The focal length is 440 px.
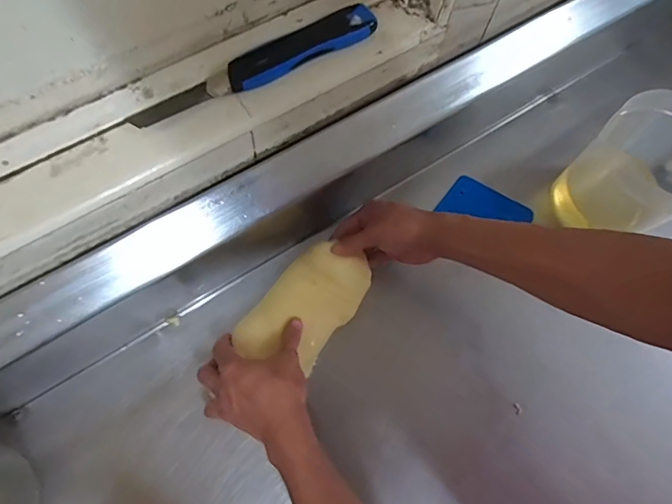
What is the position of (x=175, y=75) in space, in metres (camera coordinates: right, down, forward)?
(-0.139, -0.152, 0.379)

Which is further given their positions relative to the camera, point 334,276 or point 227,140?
point 334,276

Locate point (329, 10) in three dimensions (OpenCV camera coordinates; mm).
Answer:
(-6, -227, 416)

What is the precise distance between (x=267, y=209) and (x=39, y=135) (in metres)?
0.220

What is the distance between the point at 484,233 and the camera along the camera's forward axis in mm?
431

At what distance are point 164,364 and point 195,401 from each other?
5.5cm

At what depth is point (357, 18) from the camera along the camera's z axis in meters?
0.409

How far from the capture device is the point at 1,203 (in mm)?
345

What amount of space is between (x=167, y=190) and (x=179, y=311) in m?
0.188

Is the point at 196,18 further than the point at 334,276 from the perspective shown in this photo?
No

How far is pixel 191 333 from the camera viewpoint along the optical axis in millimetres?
526

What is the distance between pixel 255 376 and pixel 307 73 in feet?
0.930

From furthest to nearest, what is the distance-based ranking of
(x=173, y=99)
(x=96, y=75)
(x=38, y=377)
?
(x=38, y=377) → (x=173, y=99) → (x=96, y=75)

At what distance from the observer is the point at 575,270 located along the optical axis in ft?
1.241

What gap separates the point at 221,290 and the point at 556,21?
1.680 ft

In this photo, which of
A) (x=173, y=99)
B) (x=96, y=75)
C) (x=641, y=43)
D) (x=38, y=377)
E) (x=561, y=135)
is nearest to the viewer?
(x=96, y=75)

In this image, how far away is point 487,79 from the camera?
0.529m

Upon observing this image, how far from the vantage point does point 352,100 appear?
45.0 cm

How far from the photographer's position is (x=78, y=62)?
32.6 cm

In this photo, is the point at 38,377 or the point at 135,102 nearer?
the point at 135,102

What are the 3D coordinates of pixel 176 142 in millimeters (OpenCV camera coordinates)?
(-135, -92, 373)

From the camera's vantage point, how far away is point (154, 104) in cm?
37.8

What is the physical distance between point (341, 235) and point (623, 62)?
0.588 m
